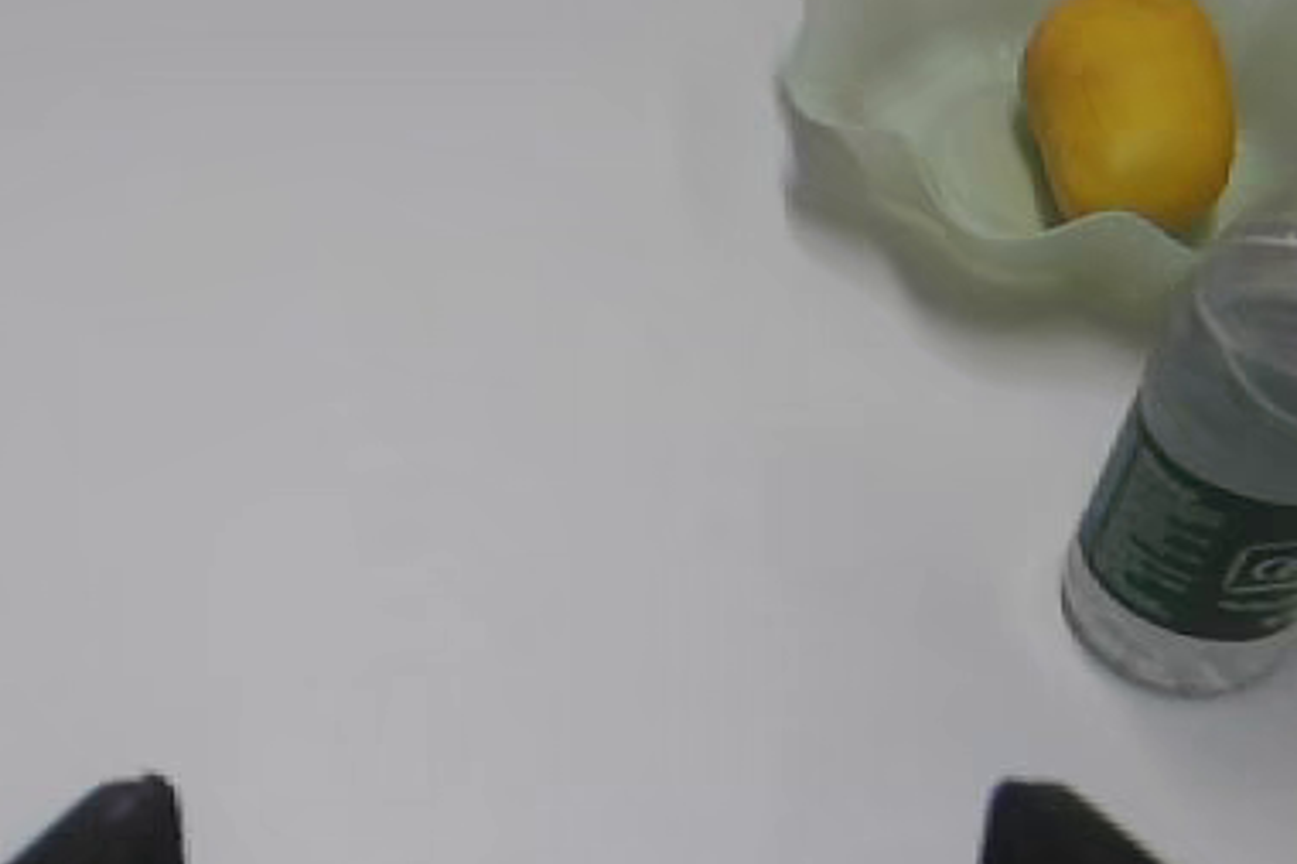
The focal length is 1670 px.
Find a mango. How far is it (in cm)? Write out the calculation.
Pixel: (1124, 66)
Opposite edges: (1025, 102), (1233, 102)
Size in the image = 1233 − 1025 = 208 px
Real size ≈ 6.3 cm
Distance from the camera = focal length × real size ÷ size in the image = 1670 × 6.3 ÷ 208 = 50.6 cm
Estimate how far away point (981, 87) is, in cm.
60.1
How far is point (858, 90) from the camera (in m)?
0.57
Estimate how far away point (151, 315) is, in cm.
49.9
